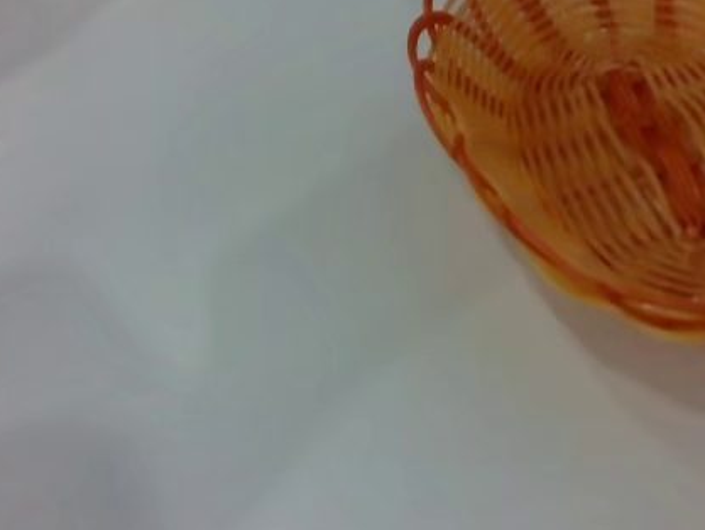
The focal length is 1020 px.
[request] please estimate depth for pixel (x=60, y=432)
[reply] 13.1 in.
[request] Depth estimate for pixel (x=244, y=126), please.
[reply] 16.5 in.
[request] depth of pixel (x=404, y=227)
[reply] 14.3 in.
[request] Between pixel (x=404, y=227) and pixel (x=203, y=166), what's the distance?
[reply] 3.6 in.
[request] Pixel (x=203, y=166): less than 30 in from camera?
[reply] Yes.
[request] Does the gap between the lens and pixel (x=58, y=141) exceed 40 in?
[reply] No.
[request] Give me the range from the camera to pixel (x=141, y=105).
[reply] 17.4 in.
